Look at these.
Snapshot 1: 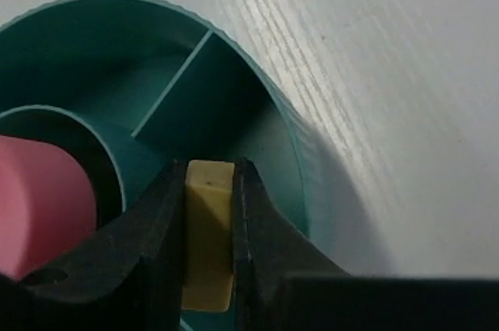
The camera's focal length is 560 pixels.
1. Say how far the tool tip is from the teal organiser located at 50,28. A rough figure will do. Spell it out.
three inches
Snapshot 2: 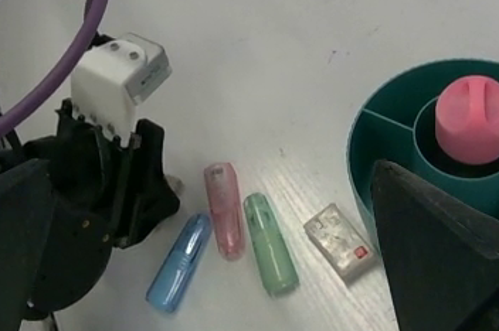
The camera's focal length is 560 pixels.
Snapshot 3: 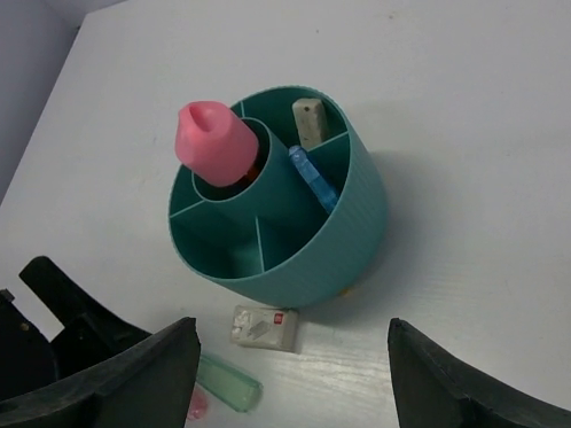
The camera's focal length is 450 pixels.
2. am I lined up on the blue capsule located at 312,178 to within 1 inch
no
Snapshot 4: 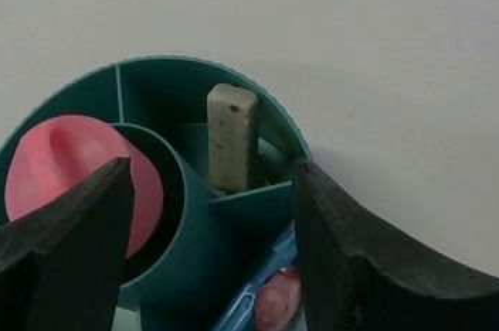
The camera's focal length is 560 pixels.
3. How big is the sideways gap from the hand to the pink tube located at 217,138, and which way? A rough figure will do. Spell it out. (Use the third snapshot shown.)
left two inches
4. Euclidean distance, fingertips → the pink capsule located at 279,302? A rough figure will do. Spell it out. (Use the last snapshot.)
two inches
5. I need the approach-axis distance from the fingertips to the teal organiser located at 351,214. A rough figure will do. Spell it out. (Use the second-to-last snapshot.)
five inches
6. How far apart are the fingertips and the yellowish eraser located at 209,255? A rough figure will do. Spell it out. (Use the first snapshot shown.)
one inch
